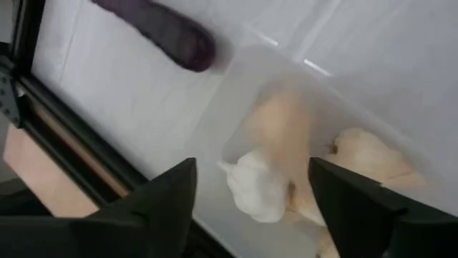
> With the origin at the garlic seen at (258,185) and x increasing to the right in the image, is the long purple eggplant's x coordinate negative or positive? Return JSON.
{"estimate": "negative"}
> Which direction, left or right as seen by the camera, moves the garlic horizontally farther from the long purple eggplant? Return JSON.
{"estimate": "right"}
